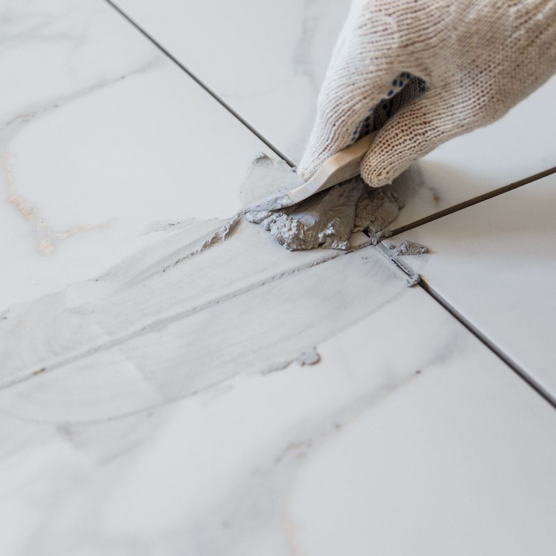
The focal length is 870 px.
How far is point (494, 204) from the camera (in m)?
0.52
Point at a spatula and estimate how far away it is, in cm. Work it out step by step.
Position in the image: (322, 176)
Edge pixels: (248, 210), (375, 134)
Size in the image = √((375 - 248)² + (210 - 134)²) = 148 px
Physical size ≈ 8.0 cm
Depth = focal length × physical size / size in the image = 870 × 8.0 / 148 = 47.0 cm
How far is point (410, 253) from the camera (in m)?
0.49
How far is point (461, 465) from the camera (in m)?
0.41
